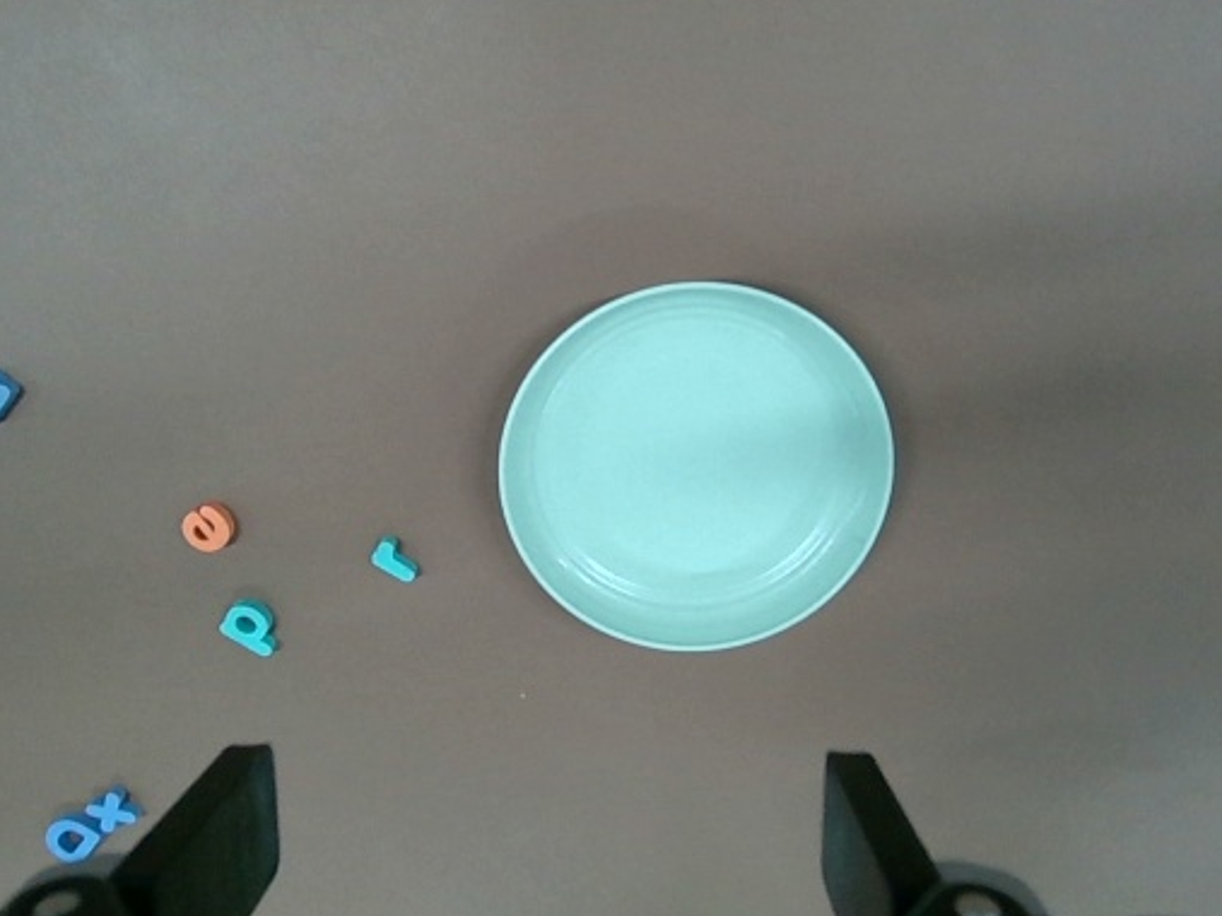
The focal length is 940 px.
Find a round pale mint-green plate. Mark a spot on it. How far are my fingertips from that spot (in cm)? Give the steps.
Where the fingertips would meet: pixel (559, 772), depth ≈ 16.4 cm
Round pale mint-green plate: pixel (697, 459), depth ≈ 49.1 cm
Forward = object depth - fingertip depth = 49.1 - 16.4 = 32.7 cm
Right of the fingertips ≈ 5.1 cm
Down from the fingertips ≈ -4.6 cm
Straight-line distance = √(forward² + right² + down²) = √(32.7² + 5.1² + (-4.6)²) = 33.4 cm
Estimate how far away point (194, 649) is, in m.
0.53
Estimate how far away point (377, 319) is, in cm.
47.2
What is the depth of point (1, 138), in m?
0.45
